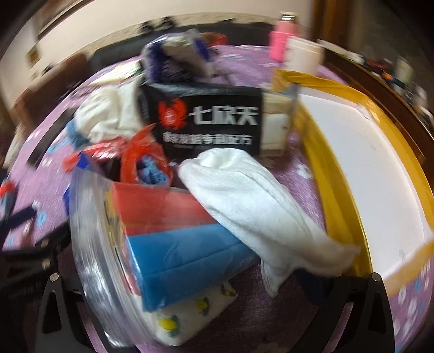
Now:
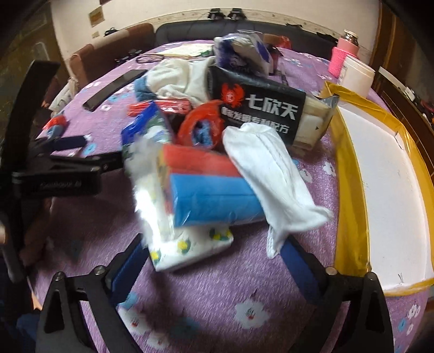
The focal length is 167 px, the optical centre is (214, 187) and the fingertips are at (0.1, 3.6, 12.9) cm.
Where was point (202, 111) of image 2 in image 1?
[136, 146]
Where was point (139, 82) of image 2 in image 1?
[70, 127]
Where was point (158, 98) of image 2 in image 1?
[91, 143]
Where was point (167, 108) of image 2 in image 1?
[101, 155]
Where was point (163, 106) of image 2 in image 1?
[96, 153]
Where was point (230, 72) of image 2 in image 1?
[165, 87]
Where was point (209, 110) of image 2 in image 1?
[143, 142]
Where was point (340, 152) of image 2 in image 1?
[309, 145]
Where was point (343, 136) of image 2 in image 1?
[309, 126]
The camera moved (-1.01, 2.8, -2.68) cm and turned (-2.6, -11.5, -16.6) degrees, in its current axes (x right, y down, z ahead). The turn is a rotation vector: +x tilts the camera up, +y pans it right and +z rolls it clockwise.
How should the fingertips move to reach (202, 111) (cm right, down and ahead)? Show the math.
In image 1: (136, 146)
Lens distortion: too large to triangulate
Depth by eye ~ 14.0 cm
Right of the camera ~ -1.1 cm
Down from the camera ~ -6.9 cm
From the fingertips = (right, down, depth) - fingertips = (-1.1, -6.9, 14.0) - (0.1, 3.6, 12.9) = (-1.2, -10.5, 1.1) cm
Is that point where the fingertips would close? no
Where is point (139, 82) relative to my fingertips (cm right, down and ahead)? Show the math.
In image 1: (70, 127)
Lens distortion: too large to triangulate
Depth by eye ~ 20.0 cm
Right of the camera ~ -11.6 cm
Down from the camera ~ -16.1 cm
From the fingertips = (right, down, depth) - fingertips = (-11.6, -16.1, 20.0) - (0.1, 3.6, 12.9) = (-11.7, -19.7, 7.1) cm
Is that point where the fingertips would close? no
